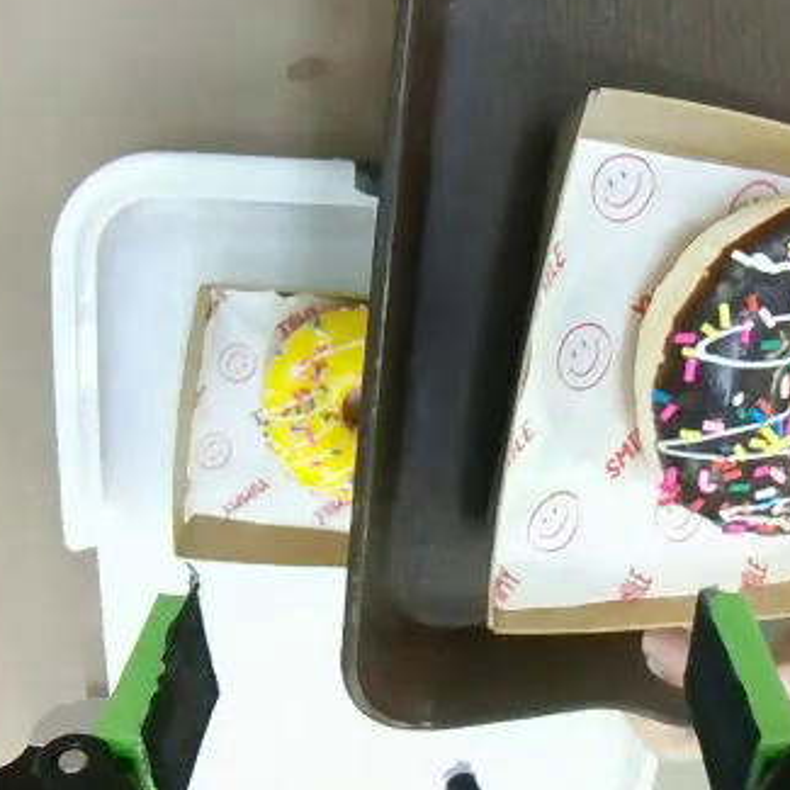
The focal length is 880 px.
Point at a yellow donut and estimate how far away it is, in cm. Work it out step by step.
Position in the image: (314, 375)
Edge pixels: (305, 484), (319, 314)
Size in pixels = sqrt((319 - 305)**2 + (484 - 314)**2) = 171 px
Physical size ~ 7.8 cm
Depth = focal length * physical size / size in pixels = 880 * 7.8 / 171 = 40.1 cm
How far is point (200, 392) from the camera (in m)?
0.393
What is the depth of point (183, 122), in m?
0.365
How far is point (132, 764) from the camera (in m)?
0.096
